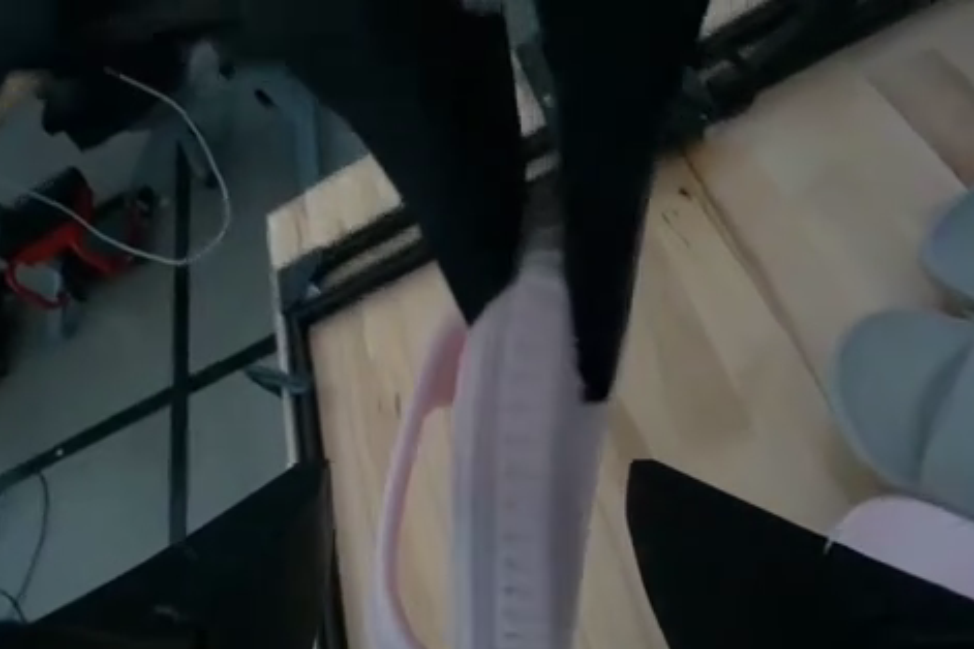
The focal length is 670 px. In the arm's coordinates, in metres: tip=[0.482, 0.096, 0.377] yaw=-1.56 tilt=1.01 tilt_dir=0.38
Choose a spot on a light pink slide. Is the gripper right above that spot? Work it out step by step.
Light pink slide: at (511, 476)
Spot straight below the gripper: (484, 494)
Gap right in the picture ≈ 0.005 m
Gap up in the picture ≈ 0.002 m
Picture right, in the arm's axes = (cos(yaw), sin(yaw)) = (cos(-1.56), sin(-1.56)) = (0.011, -1.000)
Picture up, in the arm's axes = (-sin(yaw), cos(yaw)) = (1.000, 0.011)
Move = gap right * picture right + gap up * picture up = 0.005 * (0.011, -1.000) + 0.002 * (1.000, 0.011) = (0.002, -0.005) m
Goal = tip + move = (0.482, 0.096) + (0.002, -0.005) = (0.484, 0.091) m
Length of the move = sqrt(0.002^2 + (-0.005)^2) = 0.005 m
Lined up (within 0.02 m)? 0.005 < 0.02, so yes
